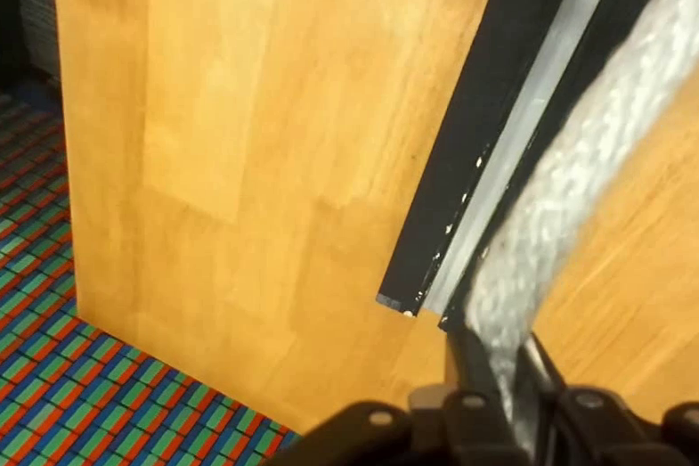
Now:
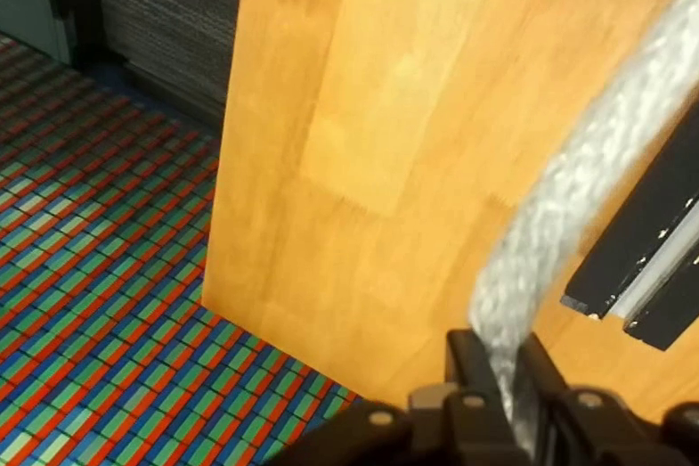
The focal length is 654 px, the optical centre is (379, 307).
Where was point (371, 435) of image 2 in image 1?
on the gripper
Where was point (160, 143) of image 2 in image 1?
hidden
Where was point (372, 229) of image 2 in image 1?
[220, 235]
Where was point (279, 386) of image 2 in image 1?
[191, 398]
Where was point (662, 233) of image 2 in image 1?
[448, 229]
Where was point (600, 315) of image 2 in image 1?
[414, 312]
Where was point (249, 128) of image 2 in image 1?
[89, 138]
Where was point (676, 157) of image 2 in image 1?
[443, 153]
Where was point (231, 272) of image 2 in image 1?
[100, 284]
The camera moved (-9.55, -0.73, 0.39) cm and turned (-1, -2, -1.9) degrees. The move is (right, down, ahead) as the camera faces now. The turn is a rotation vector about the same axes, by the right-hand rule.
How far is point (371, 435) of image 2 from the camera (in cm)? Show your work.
Same point in image 1: it moves with the camera, so can't triangulate
Estimated depth ≈ 11.4 cm
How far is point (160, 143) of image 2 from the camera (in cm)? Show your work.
Same point in image 1: hidden, so can't triangulate
Estimated depth ≈ 122.8 cm
